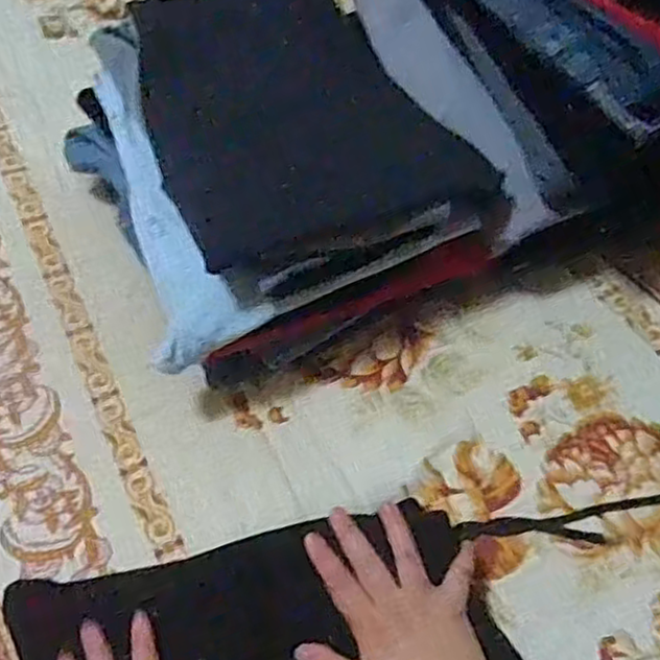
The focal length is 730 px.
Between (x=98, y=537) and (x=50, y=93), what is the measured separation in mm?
547

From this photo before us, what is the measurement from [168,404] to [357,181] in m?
0.262

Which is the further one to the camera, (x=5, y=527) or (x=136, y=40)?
(x=136, y=40)

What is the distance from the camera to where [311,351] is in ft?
2.261

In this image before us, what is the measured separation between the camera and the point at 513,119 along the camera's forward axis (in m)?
0.652

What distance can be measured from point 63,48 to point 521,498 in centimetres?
75.7

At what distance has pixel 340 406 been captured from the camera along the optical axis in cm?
65.7

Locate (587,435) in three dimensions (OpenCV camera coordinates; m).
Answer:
(0.219, 0.090, 0.632)

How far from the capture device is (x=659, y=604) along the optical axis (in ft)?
1.840

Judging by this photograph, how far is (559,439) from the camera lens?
0.629m

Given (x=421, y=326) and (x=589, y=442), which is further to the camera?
(x=421, y=326)

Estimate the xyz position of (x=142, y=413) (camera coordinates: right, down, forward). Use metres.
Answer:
(-0.165, 0.073, 0.641)

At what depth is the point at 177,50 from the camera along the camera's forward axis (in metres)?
0.647

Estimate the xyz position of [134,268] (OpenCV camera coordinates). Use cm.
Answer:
(-19.7, -6.1, 72.9)

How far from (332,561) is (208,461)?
0.491ft

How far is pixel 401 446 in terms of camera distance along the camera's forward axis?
63.6cm

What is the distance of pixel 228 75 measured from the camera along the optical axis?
0.656 m

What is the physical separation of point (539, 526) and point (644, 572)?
8.3 centimetres

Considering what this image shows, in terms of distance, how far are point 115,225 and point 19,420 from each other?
23.6 centimetres

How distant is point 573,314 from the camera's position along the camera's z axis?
70.4cm

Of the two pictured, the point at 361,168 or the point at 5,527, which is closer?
the point at 5,527
